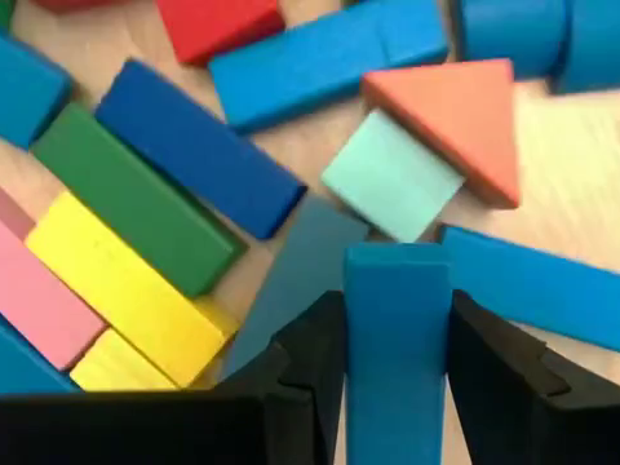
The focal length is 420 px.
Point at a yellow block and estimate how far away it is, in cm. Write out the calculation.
Location: (165, 323)
Endpoints: (39, 224), (212, 358)
Apparent span = sqrt((212 - 39)^2 + (358 - 224)^2) = 219 px
Physical span: about 7.6 cm
Depth = focal length * physical span / apparent span = 420 * 7.6 / 219 = 14.6 cm
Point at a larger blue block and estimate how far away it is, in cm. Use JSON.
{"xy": [7, 88], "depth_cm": 13.8}
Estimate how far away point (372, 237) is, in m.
0.15
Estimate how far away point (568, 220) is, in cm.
14.7
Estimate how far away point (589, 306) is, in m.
0.13
